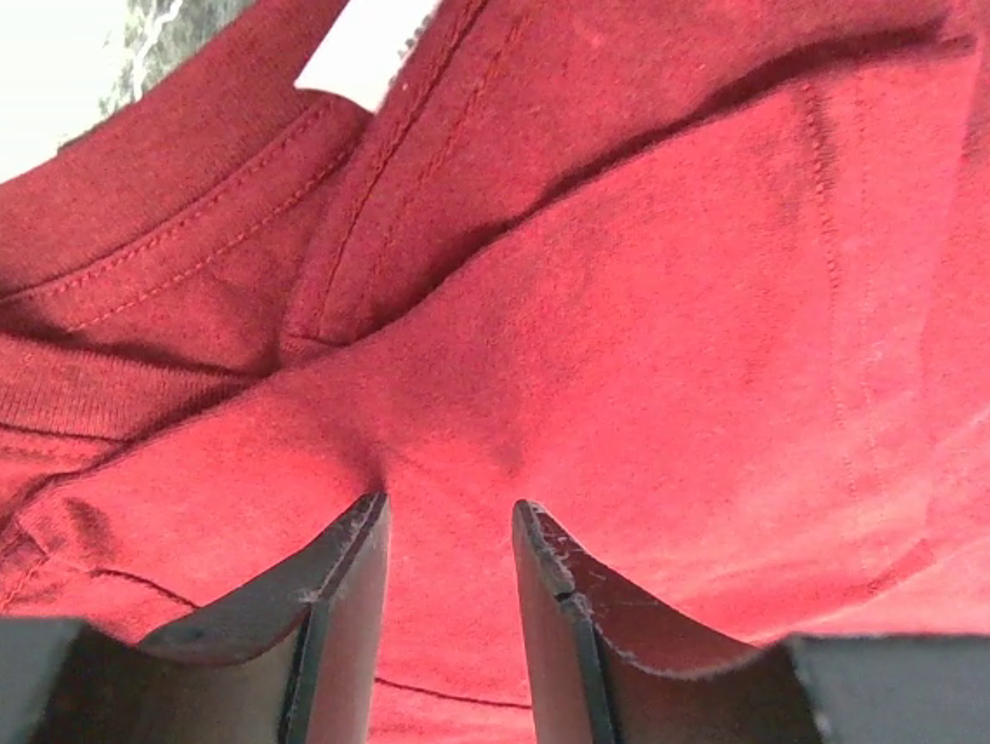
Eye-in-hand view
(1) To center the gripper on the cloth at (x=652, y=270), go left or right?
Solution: right
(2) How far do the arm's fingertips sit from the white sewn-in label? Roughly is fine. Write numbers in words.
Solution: nine centimetres
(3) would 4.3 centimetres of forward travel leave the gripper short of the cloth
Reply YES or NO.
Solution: NO
